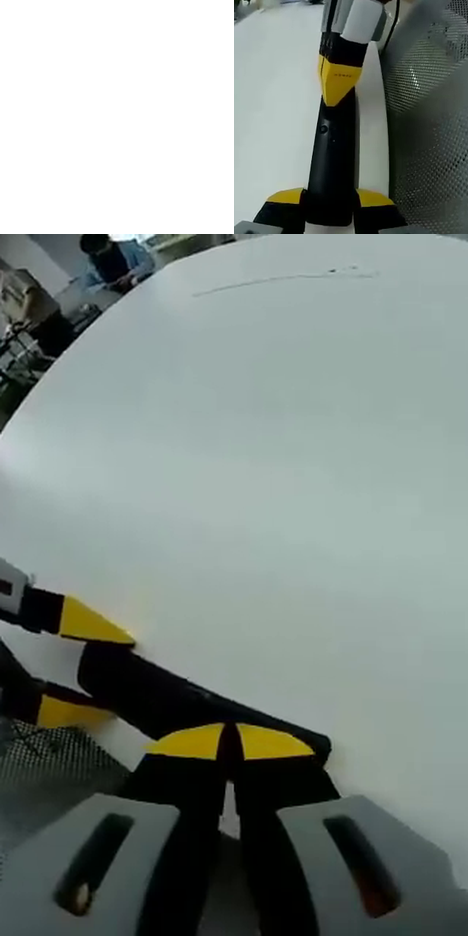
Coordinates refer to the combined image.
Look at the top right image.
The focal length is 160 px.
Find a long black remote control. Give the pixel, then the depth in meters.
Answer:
[332,151], 0.129 meters

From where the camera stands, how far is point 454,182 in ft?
0.331

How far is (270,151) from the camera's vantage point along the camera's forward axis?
0.138m

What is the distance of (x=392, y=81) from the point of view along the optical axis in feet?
0.656

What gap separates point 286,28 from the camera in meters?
0.287

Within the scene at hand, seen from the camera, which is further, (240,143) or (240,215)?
(240,143)

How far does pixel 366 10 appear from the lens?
3.00 inches

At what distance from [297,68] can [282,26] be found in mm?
183

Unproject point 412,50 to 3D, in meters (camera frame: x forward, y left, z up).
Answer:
(0.176, -0.081, 0.083)

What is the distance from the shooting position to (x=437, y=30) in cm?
13.8

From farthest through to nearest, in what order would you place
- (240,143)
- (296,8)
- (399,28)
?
(296,8)
(399,28)
(240,143)

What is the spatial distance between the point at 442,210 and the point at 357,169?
0.092 meters

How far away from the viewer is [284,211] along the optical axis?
71 millimetres

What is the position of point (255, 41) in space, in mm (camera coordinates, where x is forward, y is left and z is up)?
(253, 196, 159)

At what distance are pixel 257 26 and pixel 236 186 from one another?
14.96 inches

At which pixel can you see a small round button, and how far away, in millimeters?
(323,129), 139 millimeters

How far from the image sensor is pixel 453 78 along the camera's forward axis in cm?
12.3

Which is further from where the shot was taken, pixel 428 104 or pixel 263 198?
pixel 428 104

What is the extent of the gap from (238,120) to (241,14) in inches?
21.05
